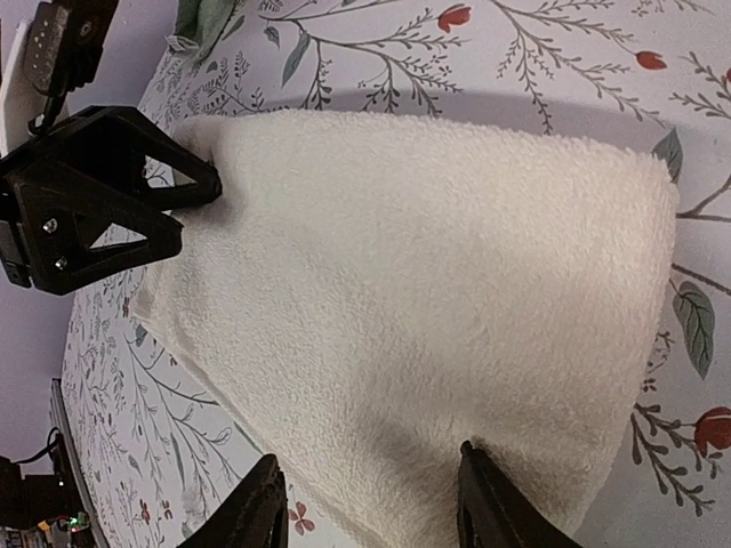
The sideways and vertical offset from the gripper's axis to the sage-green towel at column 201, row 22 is 155 mm to the left and 174 mm up.
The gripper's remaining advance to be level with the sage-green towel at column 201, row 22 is 299 mm.
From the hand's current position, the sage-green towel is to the left.
